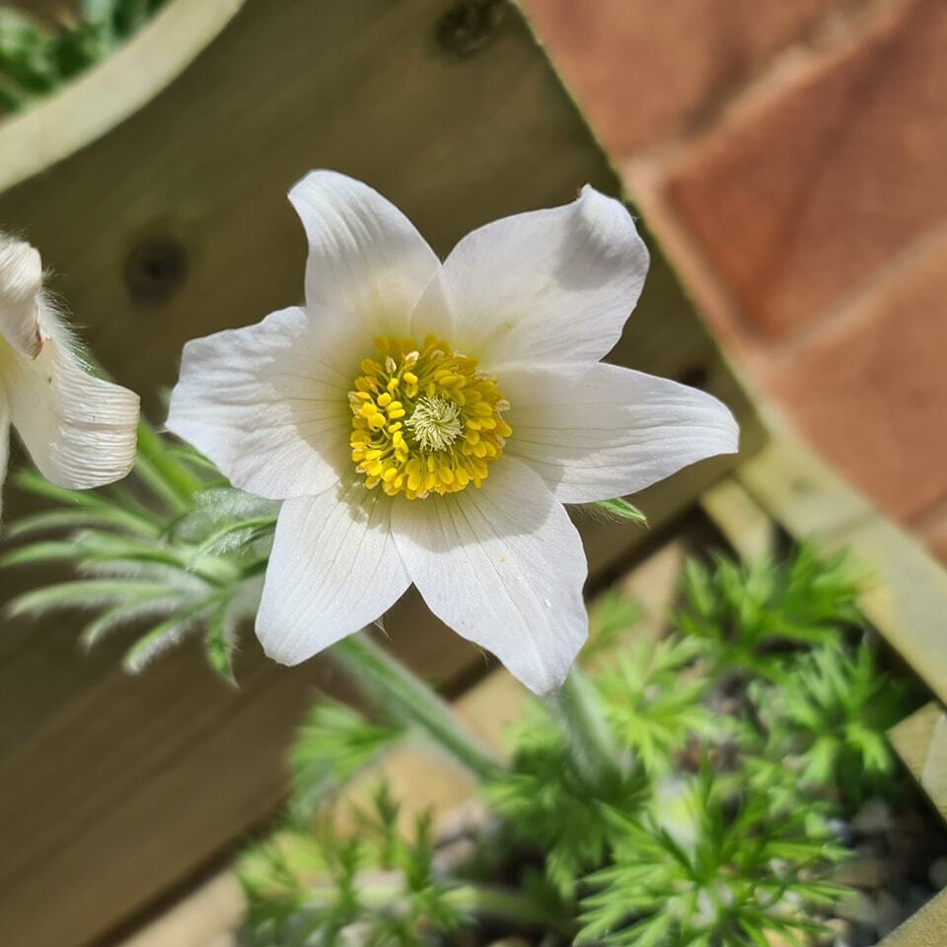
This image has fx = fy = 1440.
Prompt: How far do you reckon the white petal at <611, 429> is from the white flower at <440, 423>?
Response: 2.3 centimetres

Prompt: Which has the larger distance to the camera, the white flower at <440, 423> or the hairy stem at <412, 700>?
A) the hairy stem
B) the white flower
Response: A)

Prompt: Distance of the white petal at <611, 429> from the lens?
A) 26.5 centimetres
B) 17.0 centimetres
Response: B)

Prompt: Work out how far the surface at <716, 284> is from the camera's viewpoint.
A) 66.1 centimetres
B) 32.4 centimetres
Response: B)

